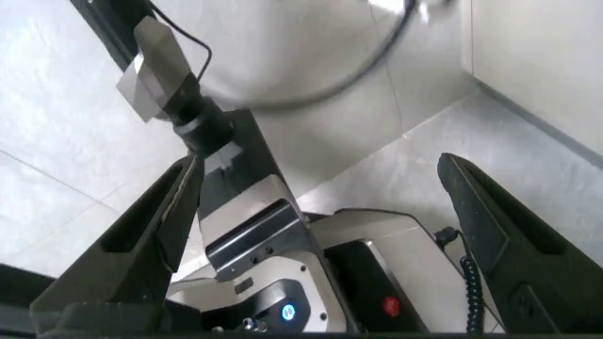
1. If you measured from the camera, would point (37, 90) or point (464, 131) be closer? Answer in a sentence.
Point (37, 90) is the nearer one.
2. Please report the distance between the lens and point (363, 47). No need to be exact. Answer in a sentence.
I'd estimate 711 mm.
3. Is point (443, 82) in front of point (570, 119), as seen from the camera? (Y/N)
N
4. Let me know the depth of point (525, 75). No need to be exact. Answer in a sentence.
The depth is 657 mm.
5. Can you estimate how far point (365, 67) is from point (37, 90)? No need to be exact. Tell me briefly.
Roughly 668 mm.
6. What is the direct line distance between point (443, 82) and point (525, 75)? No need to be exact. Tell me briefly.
Straight line: 221 mm.
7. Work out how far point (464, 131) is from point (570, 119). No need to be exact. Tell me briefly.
Around 263 mm, point to point.
